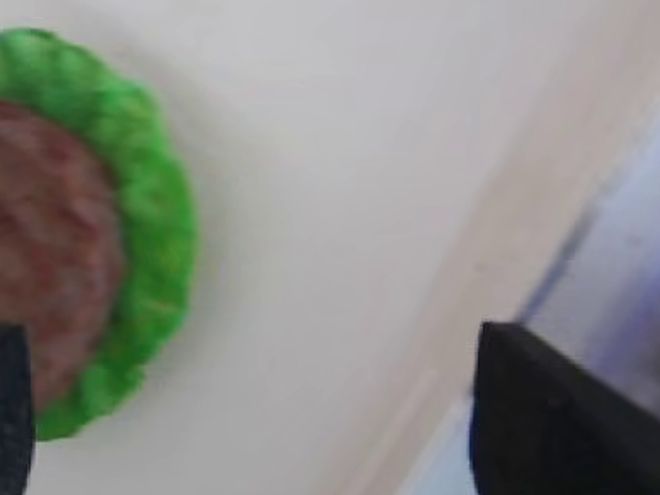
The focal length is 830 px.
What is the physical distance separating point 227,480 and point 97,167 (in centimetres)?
9.9

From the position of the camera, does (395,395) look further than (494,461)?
Yes

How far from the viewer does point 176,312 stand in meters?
0.226

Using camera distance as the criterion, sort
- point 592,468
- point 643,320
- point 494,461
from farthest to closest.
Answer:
point 643,320, point 494,461, point 592,468

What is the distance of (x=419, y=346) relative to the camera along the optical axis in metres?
0.232

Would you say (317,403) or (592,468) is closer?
(592,468)

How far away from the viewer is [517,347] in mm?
112

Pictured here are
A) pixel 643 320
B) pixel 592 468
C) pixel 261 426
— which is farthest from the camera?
pixel 261 426

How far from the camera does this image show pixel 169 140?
9.69 inches

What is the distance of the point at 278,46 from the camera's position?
0.237m

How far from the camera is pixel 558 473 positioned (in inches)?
3.82

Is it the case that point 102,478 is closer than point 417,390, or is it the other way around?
point 417,390

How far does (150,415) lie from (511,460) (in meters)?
0.164

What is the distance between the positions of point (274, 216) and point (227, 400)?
0.185ft

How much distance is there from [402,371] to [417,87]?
7.8cm

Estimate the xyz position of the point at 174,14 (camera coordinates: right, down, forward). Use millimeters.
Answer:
(-47, -70, 244)

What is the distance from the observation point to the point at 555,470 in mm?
98

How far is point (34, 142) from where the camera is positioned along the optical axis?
226 millimetres

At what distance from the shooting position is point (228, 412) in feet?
0.808

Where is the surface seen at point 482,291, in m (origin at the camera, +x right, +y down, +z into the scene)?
(0.040, 0.012, 0.228)

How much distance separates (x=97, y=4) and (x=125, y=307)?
96 mm

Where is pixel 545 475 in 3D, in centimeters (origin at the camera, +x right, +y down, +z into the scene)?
(2.5, 2.6, 10.1)

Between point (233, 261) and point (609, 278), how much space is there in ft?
0.334
